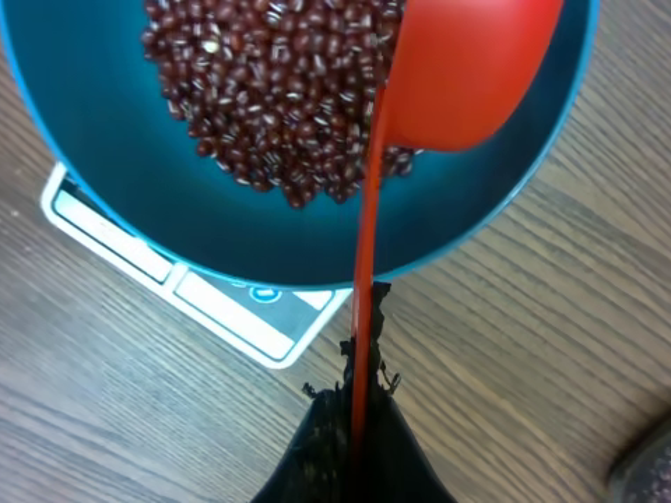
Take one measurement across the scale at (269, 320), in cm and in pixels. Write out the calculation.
Actual size ≈ 15.0 cm
Edges: (45, 214), (317, 332)
Size in the image = √((317 - 45)² + (332 - 214)²) = 296 px
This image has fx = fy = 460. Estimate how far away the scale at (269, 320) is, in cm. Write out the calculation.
Distance = focal length × actual size / size in the image = 460 × 15.0 / 296 = 23.3 cm
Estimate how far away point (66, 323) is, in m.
0.26
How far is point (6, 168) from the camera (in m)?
0.24
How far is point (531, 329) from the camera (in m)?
0.25
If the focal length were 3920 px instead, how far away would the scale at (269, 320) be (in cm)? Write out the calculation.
Distance = focal length × actual size / size in the image = 3920 × 15.0 / 296 = 198.6 cm
